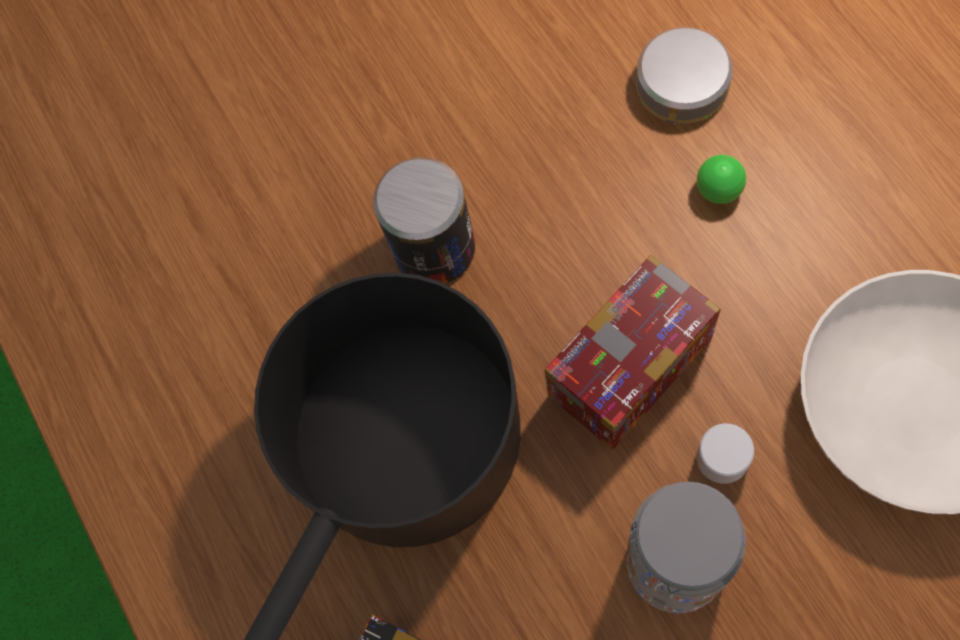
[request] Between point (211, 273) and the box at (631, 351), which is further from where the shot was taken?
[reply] Point (211, 273)
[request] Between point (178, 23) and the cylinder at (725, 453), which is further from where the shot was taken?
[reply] Point (178, 23)
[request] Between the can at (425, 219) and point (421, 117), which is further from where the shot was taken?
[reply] Point (421, 117)
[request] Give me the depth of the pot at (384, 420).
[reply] 976mm
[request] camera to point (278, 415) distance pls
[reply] 926mm
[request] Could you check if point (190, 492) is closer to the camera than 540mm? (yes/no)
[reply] No
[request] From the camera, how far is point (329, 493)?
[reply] 959mm
